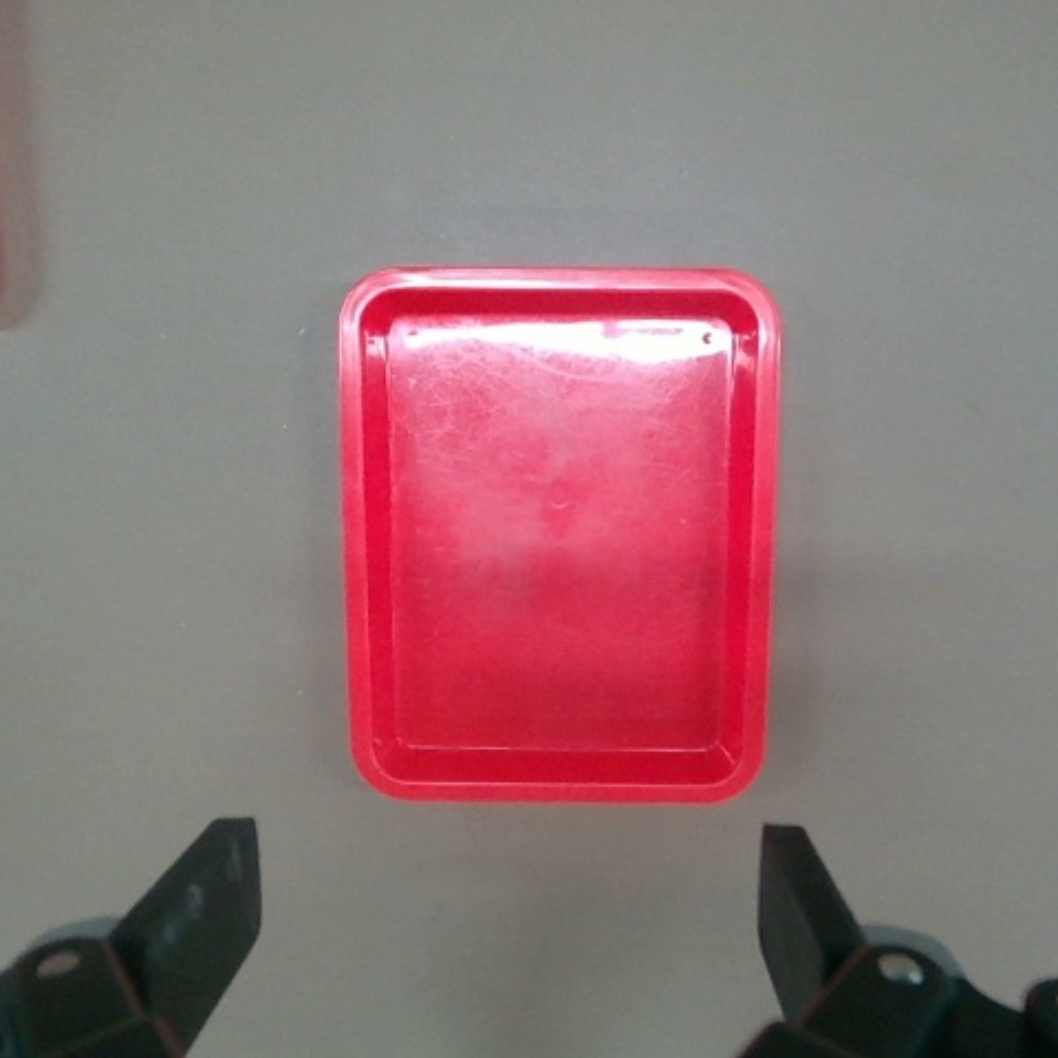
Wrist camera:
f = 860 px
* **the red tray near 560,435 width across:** 262 millimetres
